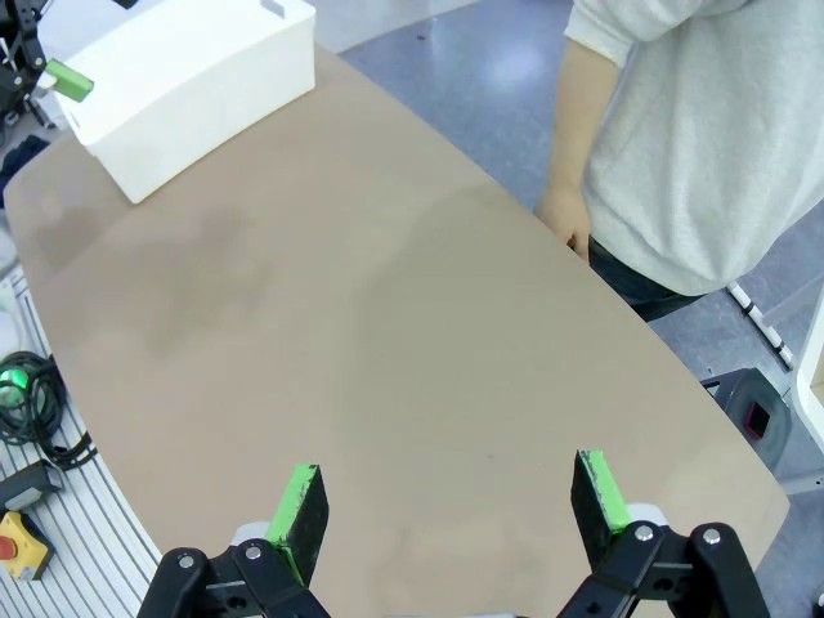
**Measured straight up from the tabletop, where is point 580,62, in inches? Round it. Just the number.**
7

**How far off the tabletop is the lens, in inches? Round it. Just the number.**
19

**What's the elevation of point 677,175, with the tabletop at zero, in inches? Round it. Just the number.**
5

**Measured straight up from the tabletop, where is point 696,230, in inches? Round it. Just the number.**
3

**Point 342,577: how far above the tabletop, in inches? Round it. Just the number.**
0

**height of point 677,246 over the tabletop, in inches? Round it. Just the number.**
2

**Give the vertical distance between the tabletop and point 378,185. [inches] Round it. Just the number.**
0

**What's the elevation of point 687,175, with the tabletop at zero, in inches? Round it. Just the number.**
5

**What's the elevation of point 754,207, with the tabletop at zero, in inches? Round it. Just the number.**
7

